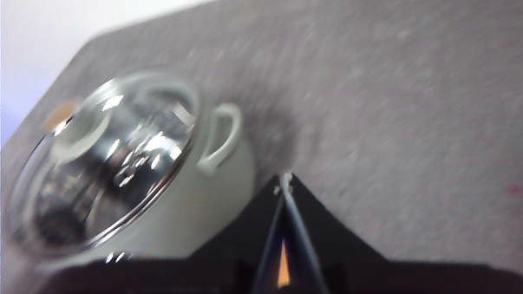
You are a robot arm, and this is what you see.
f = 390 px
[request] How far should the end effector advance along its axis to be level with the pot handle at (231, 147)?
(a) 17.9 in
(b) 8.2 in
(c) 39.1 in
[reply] (b)
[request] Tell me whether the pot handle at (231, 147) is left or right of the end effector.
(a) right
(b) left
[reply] (b)
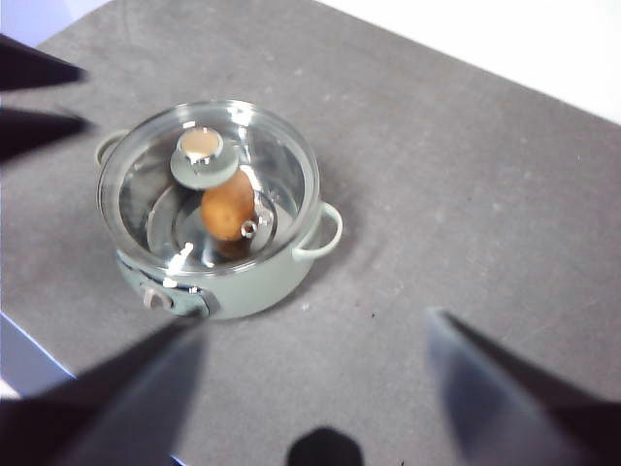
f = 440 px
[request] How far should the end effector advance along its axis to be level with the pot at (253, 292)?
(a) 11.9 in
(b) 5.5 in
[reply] (a)
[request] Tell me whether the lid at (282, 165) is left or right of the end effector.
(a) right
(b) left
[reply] (b)
